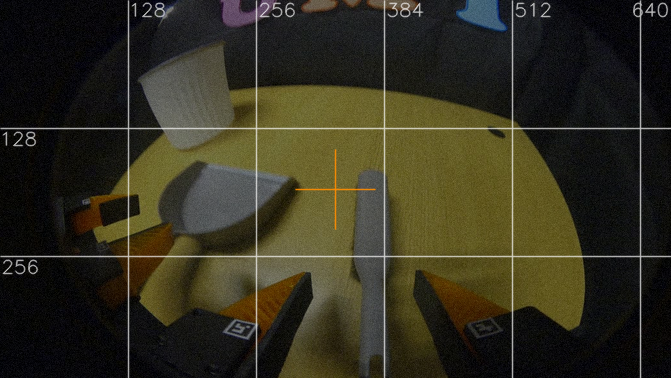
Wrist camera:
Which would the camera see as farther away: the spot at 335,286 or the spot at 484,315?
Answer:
The spot at 335,286 is deeper.
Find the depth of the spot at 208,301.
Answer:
0.162 m.
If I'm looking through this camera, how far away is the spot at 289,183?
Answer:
Approximately 0.251 m.
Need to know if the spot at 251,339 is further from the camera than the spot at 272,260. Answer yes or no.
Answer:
no
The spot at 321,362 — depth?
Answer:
0.122 m, roughly.
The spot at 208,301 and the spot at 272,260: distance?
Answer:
About 0.094 m, straight-line.
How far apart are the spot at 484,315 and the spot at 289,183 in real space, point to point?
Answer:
Around 0.236 m, point to point.
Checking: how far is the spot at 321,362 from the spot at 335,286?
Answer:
Roughly 0.087 m in a straight line.
